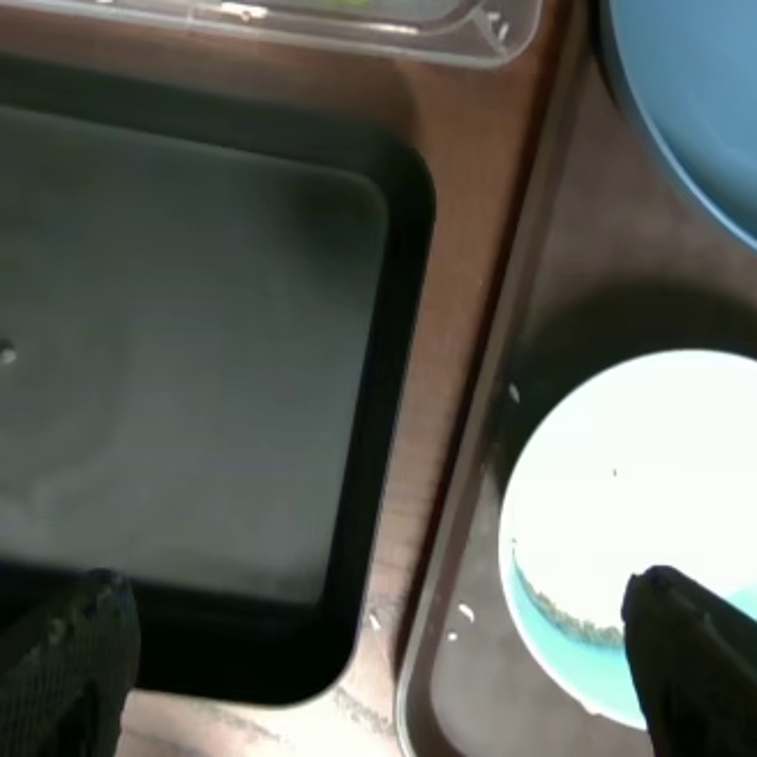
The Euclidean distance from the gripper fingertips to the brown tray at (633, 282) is 218 mm.
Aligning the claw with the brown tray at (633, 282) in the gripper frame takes 98 mm to the right and 31 mm down.
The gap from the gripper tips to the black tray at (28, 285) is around 216 mm.
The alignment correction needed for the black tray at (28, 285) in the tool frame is 122 mm to the left and 26 mm down.
